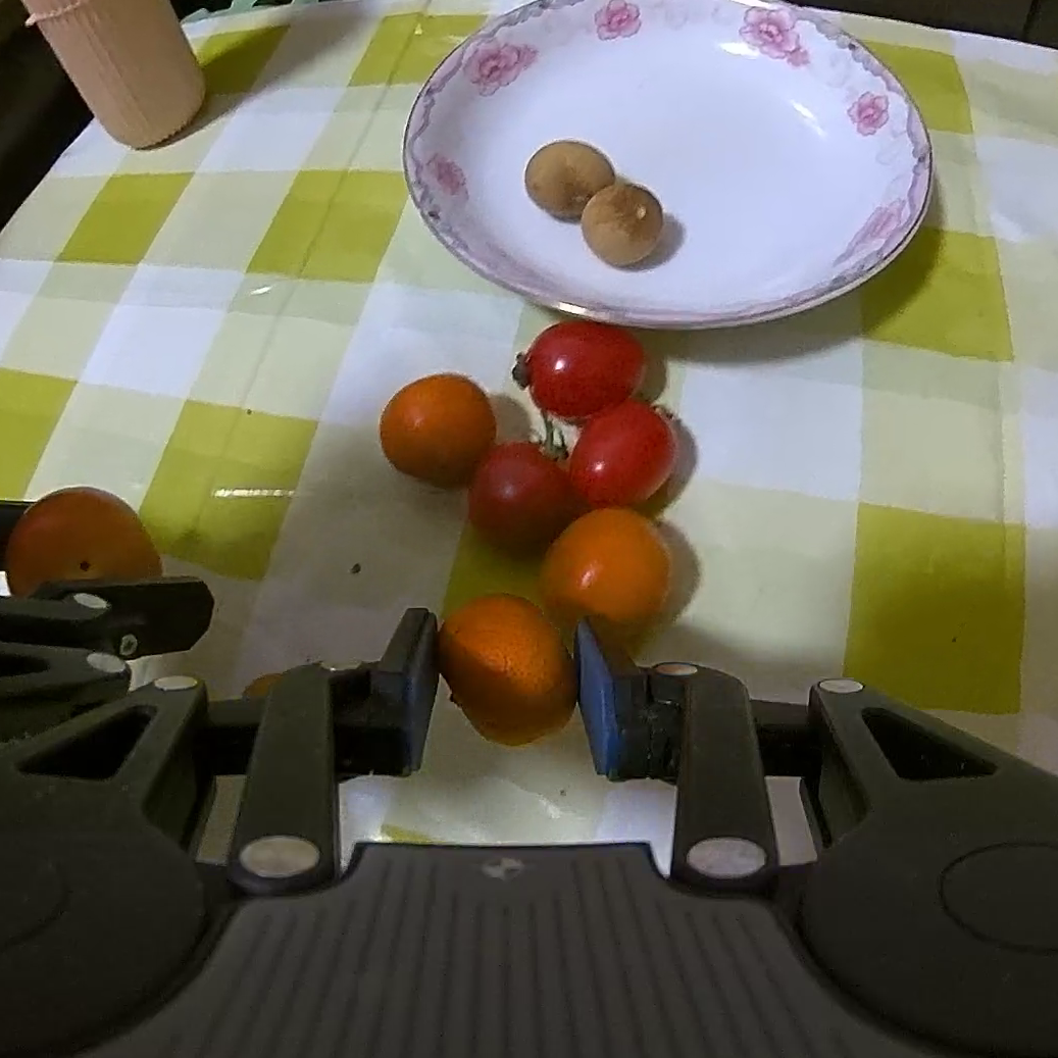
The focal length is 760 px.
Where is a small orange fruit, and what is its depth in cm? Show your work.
Location: (605, 568)
Endpoints: (548, 550), (668, 593)
Apparent size = sqrt((668 - 548)^2 + (593 - 550)^2) = 127 px
True size ≈ 3.2 cm
Distance = focal length * true size / apparent size = 760 * 3.2 / 127 = 19.1 cm
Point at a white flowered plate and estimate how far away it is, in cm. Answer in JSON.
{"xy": [781, 149], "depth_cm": 25.2}
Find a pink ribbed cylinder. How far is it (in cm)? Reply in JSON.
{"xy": [123, 76], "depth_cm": 28.2}
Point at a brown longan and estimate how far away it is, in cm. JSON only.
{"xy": [565, 172], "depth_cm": 23.3}
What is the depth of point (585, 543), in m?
0.18
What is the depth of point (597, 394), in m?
0.21
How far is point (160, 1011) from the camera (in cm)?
3.7
